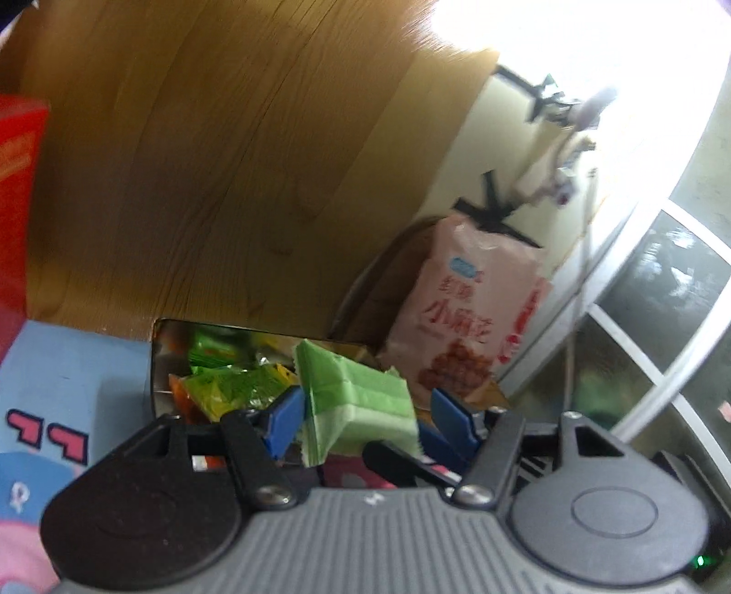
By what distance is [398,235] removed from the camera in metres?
0.39

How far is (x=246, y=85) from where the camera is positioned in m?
0.20

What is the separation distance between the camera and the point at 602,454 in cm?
7.1

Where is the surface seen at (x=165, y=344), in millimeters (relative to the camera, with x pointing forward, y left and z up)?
(208, 147, -21)

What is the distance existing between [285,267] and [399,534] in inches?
12.57

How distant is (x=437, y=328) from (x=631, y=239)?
48.4 cm

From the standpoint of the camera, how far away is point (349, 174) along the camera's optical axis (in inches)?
11.40

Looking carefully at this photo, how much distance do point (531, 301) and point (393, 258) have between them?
20.1cm

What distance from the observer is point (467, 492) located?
2.42 inches

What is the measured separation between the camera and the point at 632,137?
1.475ft

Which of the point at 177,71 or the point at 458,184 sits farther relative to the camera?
the point at 458,184

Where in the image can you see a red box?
[18, 206]

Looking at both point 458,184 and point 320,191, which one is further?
point 458,184

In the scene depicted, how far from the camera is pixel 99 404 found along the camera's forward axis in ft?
0.66

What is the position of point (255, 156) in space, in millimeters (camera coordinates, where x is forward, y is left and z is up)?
(248, 98, 130)

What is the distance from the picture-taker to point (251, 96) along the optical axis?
213mm

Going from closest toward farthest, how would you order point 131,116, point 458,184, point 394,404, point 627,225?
point 394,404, point 131,116, point 458,184, point 627,225

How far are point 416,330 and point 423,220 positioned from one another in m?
0.13

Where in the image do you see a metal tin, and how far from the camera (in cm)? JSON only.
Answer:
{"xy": [158, 366], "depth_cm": 19.0}

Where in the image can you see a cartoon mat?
[60, 375]

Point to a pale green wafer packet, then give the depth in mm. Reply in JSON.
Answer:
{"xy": [361, 398], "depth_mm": 145}
